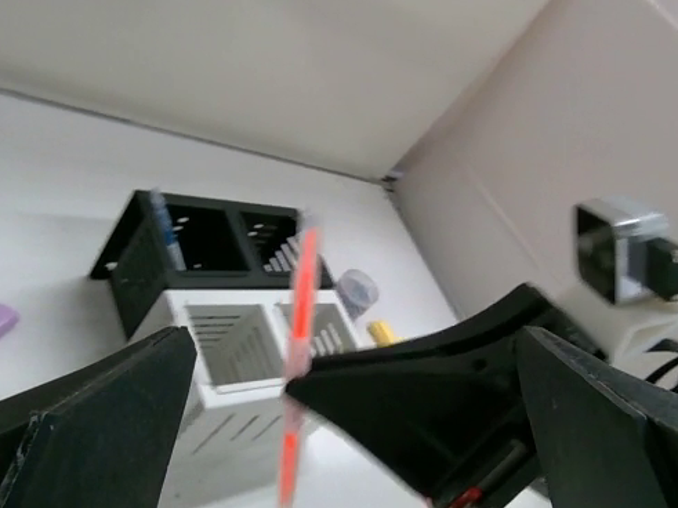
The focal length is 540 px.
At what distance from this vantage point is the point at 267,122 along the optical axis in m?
0.872

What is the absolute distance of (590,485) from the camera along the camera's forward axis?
0.097 meters

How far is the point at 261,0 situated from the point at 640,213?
0.605 meters

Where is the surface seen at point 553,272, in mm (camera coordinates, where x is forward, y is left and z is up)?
(901, -366, -32)

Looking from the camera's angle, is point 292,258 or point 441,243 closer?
point 292,258

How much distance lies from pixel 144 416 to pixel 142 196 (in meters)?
0.398

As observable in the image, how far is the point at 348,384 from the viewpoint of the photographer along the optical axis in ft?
0.741

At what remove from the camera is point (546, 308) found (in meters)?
0.240

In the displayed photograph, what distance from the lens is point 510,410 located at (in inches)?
8.69

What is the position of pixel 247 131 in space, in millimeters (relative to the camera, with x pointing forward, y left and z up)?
(873, 143, 192)

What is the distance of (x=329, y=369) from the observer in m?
0.232

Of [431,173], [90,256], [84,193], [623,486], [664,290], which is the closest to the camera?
[623,486]

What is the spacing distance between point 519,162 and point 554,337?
2.928 feet

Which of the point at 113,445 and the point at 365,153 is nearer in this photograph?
the point at 113,445

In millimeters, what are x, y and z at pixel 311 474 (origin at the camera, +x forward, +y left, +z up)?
(560, 29, -232)

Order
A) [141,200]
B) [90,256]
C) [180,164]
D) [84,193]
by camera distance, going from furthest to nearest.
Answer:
[180,164] → [84,193] → [90,256] → [141,200]

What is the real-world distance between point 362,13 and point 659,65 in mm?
448

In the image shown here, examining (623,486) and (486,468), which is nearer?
(623,486)

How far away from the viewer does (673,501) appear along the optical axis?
6.9cm

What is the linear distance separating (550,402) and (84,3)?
26.94 inches

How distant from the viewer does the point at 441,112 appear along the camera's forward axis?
100.2 centimetres

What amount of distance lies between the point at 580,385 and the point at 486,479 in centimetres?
14.0

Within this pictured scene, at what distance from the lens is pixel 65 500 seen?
9.1 centimetres
